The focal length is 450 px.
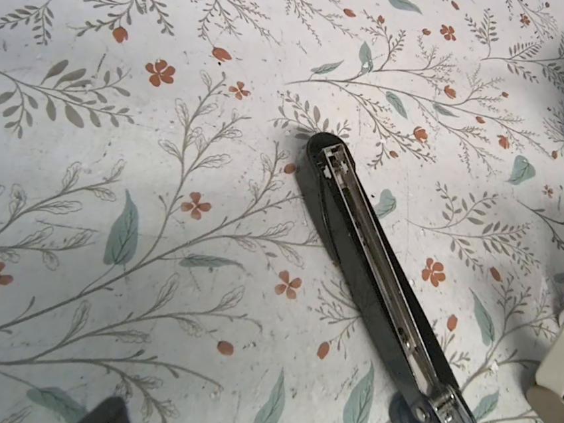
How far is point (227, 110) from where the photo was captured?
0.272 meters

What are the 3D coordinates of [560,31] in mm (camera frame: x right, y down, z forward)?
(283, -171, 404)

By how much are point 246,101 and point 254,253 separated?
90mm

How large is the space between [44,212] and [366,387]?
17.6 centimetres

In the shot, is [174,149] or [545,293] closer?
[174,149]

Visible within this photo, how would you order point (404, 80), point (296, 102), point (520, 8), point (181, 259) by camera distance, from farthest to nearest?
point (520, 8)
point (404, 80)
point (296, 102)
point (181, 259)

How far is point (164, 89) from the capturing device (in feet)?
0.870

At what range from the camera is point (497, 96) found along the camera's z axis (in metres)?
0.344

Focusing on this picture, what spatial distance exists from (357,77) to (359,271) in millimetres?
139

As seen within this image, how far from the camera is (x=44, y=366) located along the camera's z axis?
8.22 inches

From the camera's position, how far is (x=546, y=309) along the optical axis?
0.284 metres

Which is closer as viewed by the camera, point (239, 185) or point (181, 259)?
point (181, 259)

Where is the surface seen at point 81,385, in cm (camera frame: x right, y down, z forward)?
(-8.1, 6.6, 21.0)

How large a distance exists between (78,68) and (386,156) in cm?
18.6

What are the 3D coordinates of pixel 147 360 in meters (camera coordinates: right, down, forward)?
(-0.058, 0.061, 0.218)

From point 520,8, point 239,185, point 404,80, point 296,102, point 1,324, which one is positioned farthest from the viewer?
point 520,8

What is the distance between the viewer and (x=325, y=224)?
0.263m

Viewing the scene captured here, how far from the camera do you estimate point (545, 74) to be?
1.223 feet

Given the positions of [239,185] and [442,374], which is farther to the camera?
[239,185]

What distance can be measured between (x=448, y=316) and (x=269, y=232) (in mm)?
118

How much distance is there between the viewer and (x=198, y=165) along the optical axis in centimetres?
25.5

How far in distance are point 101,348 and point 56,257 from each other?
44mm

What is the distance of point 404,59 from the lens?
1.074 ft
